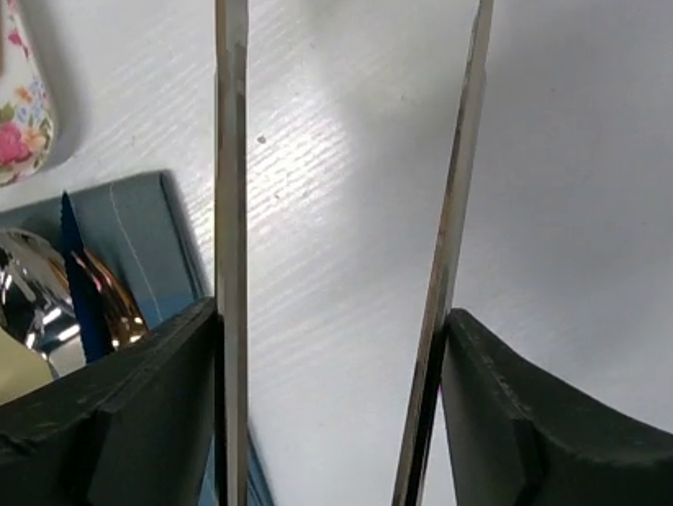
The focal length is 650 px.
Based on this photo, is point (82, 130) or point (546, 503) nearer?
point (546, 503)

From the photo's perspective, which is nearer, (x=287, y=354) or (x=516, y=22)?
(x=516, y=22)

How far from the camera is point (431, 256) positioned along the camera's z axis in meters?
0.25

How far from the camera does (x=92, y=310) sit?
260 millimetres

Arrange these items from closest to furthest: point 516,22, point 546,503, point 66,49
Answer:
1. point 546,503
2. point 516,22
3. point 66,49

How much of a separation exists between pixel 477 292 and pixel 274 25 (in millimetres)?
128

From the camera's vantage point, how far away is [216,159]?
252mm

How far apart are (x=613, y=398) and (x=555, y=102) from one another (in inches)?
4.76

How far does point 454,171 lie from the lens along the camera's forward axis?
0.24 m

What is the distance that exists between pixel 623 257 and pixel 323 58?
0.14 m

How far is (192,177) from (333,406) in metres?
0.11

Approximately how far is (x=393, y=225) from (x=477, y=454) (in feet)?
0.52

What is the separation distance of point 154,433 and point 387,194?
6.45 inches

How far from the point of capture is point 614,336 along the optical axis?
250 mm

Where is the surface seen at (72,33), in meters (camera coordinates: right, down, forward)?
(-0.101, -0.084, 0.248)

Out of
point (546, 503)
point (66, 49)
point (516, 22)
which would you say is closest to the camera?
point (546, 503)

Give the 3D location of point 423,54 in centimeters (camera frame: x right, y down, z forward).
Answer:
(3.2, -7.2, 23.3)

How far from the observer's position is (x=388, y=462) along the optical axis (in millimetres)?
278

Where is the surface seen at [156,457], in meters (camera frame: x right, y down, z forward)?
(-0.028, 0.031, 0.100)

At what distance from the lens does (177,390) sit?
0.11 m

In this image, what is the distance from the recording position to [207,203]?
258mm

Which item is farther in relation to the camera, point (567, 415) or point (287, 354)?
point (287, 354)

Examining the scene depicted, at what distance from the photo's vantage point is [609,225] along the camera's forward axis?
0.24 m
